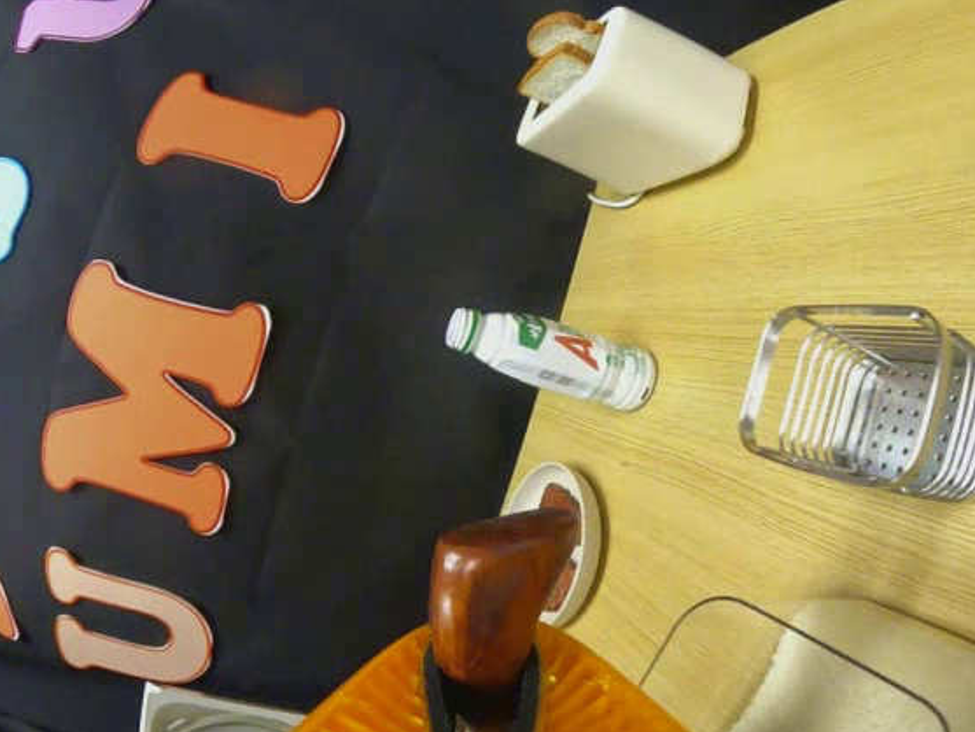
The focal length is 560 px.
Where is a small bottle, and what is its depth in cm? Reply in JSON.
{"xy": [559, 359], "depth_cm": 44.8}
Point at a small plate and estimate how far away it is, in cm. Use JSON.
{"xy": [559, 556], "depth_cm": 10.6}
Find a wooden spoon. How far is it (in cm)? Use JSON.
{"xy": [492, 589], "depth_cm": 10.0}
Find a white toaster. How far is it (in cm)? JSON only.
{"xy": [641, 104], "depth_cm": 37.4}
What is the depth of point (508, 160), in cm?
74.6
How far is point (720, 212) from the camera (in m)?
0.435
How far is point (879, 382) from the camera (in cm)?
23.9
